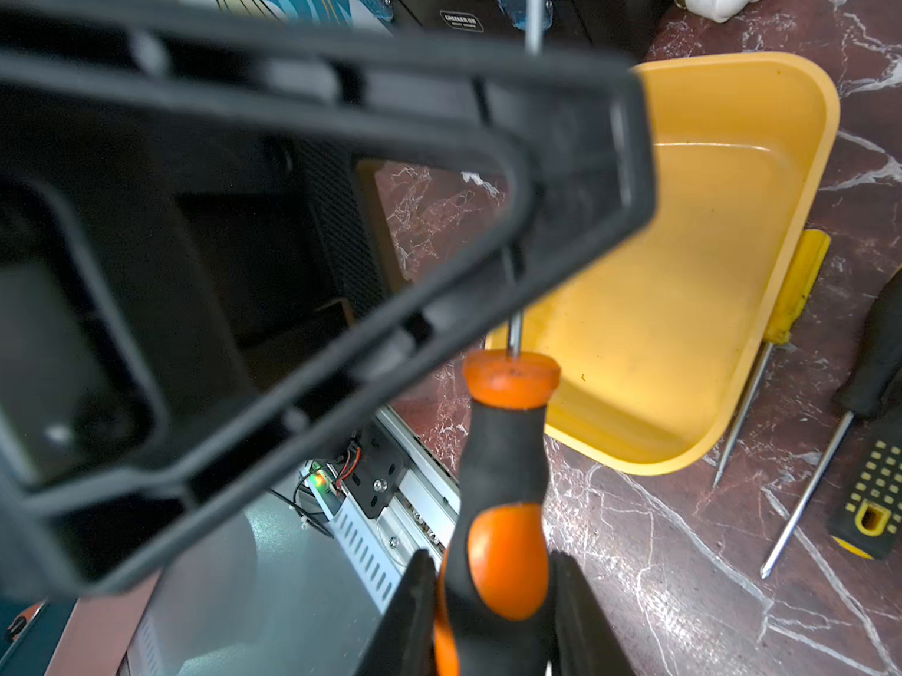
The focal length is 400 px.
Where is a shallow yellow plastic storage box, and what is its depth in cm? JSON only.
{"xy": [681, 274], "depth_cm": 29.1}
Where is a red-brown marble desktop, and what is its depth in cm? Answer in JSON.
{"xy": [681, 582], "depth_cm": 25.3}
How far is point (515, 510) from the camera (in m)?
0.08
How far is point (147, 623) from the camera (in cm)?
58.0
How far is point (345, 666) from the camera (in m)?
0.37
